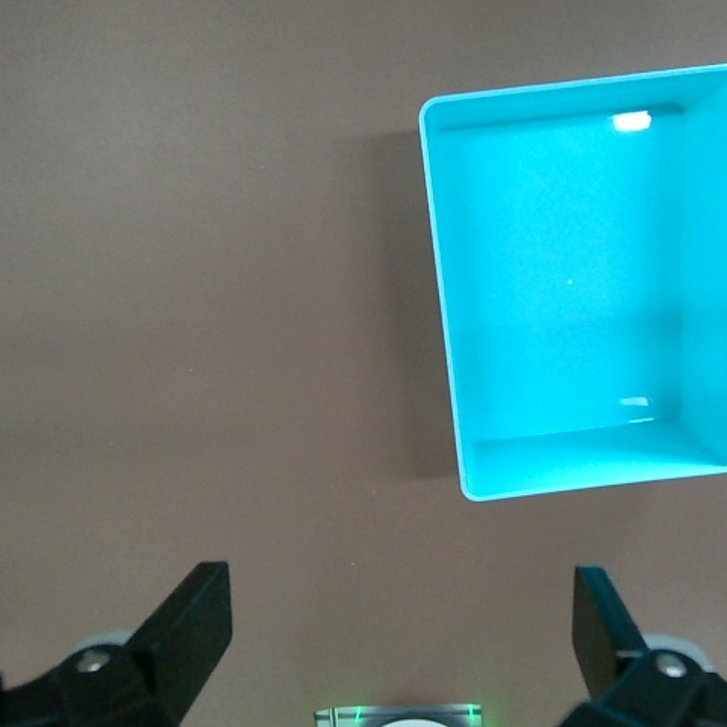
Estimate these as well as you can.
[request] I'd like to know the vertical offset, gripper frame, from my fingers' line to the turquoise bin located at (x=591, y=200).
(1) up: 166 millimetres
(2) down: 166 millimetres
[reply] 1
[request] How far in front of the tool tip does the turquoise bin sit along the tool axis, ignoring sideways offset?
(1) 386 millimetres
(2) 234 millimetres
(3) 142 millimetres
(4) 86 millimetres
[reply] 1
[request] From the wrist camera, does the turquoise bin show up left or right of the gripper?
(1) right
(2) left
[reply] 1
